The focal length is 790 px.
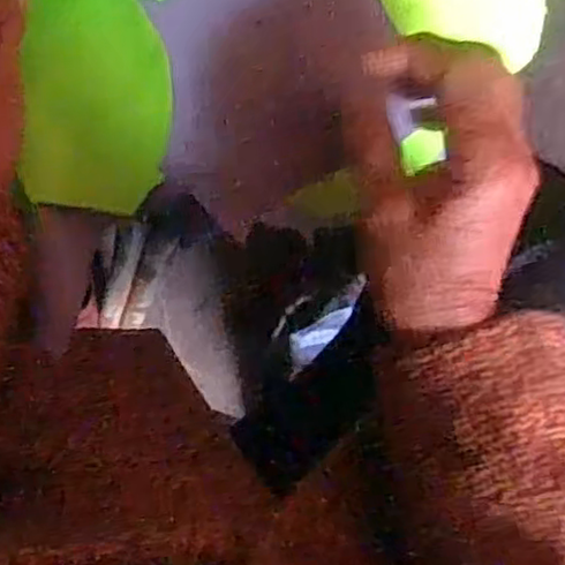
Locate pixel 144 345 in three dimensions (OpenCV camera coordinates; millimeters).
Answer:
(-82, 37, 459)

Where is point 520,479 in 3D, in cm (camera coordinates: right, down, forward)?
(8.9, 7.7, 33.0)

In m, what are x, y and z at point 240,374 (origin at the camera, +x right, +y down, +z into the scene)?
(-0.048, 0.097, 0.842)

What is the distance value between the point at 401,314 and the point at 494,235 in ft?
0.150

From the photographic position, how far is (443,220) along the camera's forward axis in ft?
1.048

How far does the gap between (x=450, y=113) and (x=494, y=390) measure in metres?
0.109

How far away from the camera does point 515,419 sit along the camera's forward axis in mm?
333

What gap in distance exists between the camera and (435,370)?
1.095 feet

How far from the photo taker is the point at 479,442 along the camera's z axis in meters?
0.330

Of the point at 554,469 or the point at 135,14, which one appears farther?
the point at 135,14

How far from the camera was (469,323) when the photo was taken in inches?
13.21

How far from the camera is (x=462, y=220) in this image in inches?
12.53

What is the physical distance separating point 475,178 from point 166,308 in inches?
22.31

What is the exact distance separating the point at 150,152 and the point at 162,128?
1.4 cm

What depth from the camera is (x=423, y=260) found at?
1.070 feet

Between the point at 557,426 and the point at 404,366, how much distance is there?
0.067 meters

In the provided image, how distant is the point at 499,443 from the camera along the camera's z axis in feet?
1.081

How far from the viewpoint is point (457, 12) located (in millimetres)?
432

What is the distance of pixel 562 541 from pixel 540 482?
2.4cm
